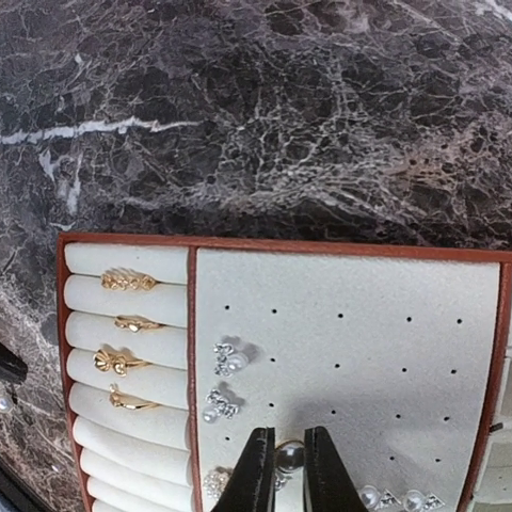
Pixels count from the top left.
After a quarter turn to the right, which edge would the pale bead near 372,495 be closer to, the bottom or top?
bottom

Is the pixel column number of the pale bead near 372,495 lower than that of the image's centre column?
no

